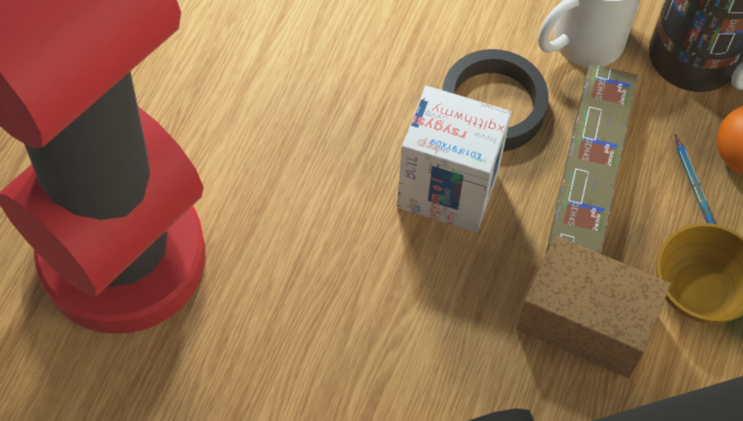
<question>Estimate depth: the pen at [694, 181]. Answer in a sentence.</question>
<answer>The camera is 1186 millimeters from the pen at [694, 181].</answer>
<question>Estimate depth: the mug at [589, 30]. Answer in a sentence.</question>
<answer>Its depth is about 1200 millimeters.</answer>
<question>State how much farther from the camera pixel [636, 23] is than pixel [529, 317]. Answer in a sentence.</question>
<answer>Pixel [636, 23] is farther by 183 millimeters.</answer>
<question>Need the closer of pixel [728, 146] and pixel [51, 37] to the camera. Answer in a sentence.</question>
<answer>It looks like pixel [51, 37] is nearer.</answer>
<question>Guess how far the bowl at [704, 272] is from the lens. Tell me briefly.</question>
<answer>About 1149 millimeters.</answer>
